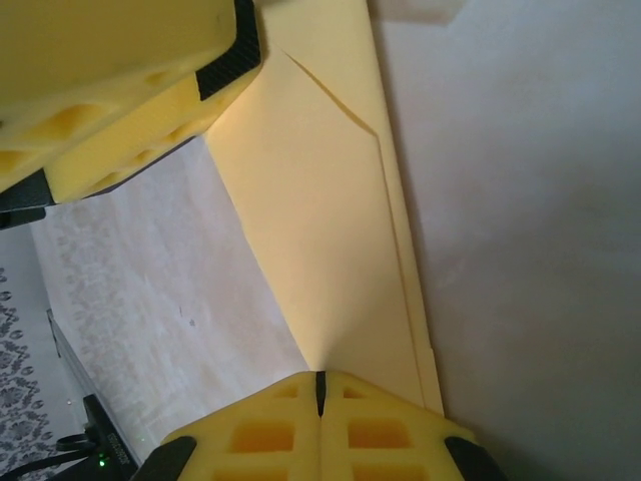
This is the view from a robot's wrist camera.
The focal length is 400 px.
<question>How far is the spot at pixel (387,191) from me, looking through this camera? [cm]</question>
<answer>about 6.8cm</answer>
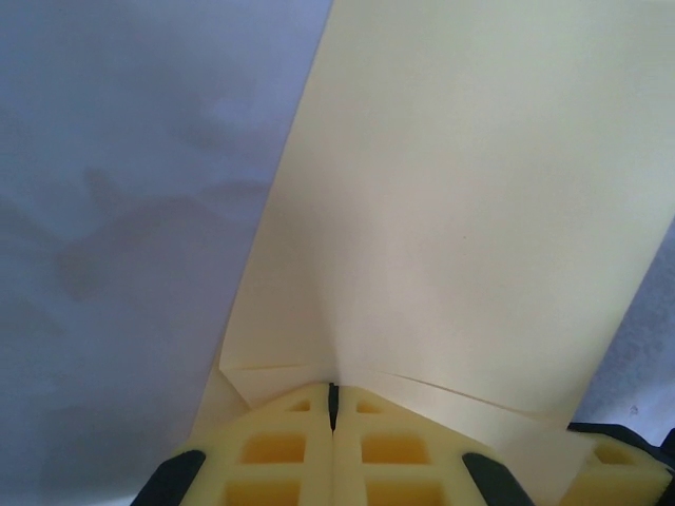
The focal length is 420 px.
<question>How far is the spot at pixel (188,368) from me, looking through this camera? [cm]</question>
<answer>about 7.6cm</answer>
